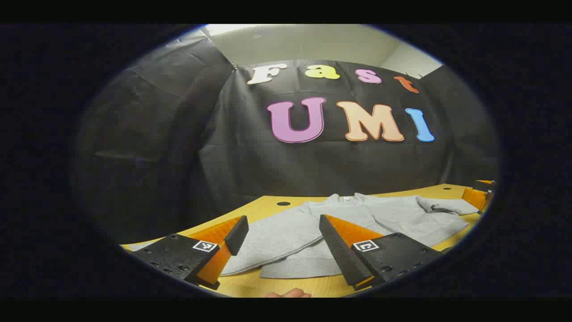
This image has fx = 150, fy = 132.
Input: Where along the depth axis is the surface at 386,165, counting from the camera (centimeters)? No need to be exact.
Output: 60 cm
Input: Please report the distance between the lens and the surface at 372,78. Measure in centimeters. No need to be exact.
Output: 63 cm
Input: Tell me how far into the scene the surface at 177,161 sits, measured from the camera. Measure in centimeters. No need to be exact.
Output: 51 cm
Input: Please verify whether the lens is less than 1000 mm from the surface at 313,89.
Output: yes
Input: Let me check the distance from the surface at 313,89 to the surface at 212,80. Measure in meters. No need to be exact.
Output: 0.58 m
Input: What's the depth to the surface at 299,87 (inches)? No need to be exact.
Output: 27 in
